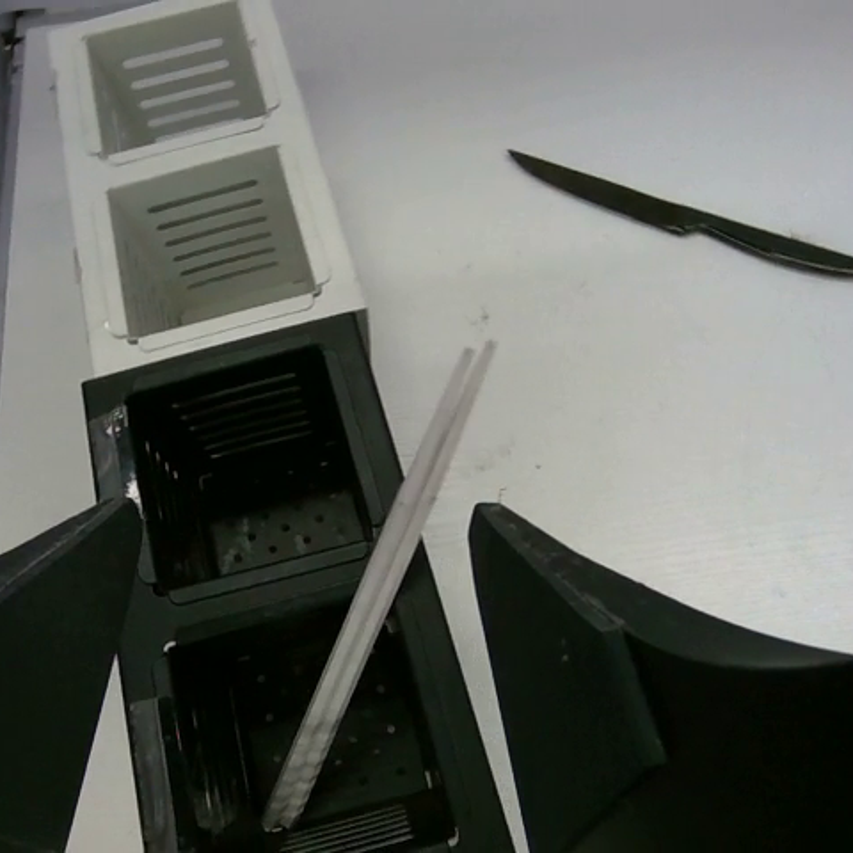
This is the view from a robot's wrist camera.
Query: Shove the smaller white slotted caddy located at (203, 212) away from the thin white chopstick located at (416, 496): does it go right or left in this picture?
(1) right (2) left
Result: (2) left
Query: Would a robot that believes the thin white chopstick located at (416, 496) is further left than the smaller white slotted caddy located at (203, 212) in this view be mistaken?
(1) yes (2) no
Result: (1) yes
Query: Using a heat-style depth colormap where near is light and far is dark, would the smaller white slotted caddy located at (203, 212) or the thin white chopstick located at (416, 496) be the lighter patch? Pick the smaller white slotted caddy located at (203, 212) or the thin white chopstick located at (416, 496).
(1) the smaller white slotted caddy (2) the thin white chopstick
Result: (2) the thin white chopstick
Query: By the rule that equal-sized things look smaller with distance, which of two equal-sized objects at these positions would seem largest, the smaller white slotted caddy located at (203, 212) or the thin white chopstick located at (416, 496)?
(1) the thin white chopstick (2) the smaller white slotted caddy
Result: (1) the thin white chopstick
